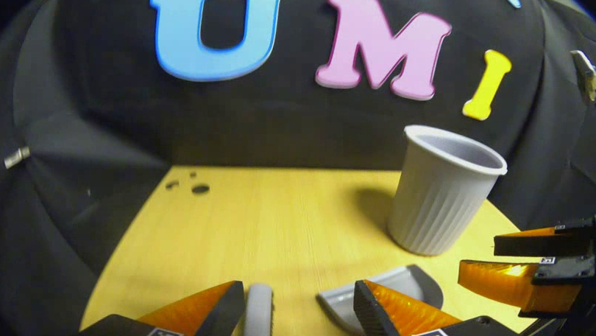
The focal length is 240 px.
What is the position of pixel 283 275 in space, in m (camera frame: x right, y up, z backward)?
(-0.027, -0.226, -0.393)

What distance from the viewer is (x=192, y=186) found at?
634mm

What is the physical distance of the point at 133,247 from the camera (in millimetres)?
395

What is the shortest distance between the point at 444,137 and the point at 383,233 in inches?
12.06

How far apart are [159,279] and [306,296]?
278mm

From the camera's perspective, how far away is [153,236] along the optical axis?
17.30 inches

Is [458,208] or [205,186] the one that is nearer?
[458,208]

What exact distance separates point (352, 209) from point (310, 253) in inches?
7.98

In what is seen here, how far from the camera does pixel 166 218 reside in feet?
1.65

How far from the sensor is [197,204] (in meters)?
0.56

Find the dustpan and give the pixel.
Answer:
(338, 297)

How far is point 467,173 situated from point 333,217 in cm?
33.8

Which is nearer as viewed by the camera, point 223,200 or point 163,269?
point 163,269

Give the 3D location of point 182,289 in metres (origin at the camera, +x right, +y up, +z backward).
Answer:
(-0.209, -0.243, -0.330)

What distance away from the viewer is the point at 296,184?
2.251 ft

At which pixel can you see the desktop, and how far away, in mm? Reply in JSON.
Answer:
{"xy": [272, 219], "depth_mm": 540}

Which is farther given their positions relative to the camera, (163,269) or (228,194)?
(228,194)

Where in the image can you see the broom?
(256, 335)

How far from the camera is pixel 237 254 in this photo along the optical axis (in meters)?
0.43

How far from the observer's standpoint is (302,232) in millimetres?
508
